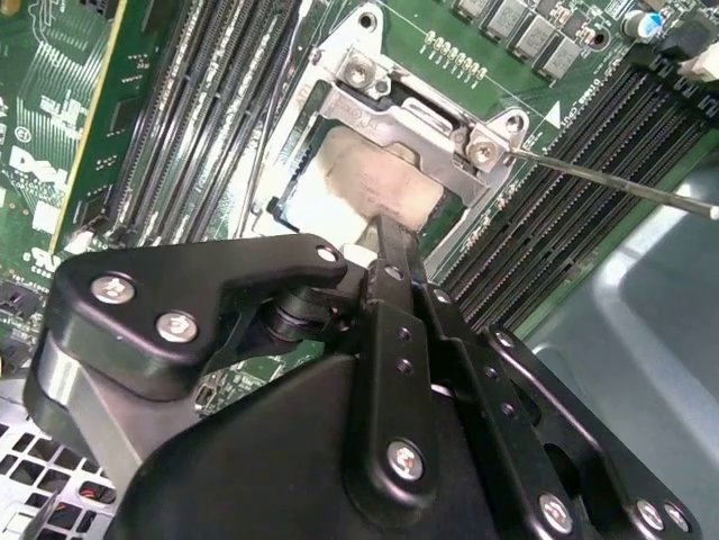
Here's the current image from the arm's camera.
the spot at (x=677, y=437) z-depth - 119 mm
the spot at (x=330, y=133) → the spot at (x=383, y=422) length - 98 mm
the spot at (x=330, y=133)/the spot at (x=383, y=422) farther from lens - The spot at (x=330, y=133)
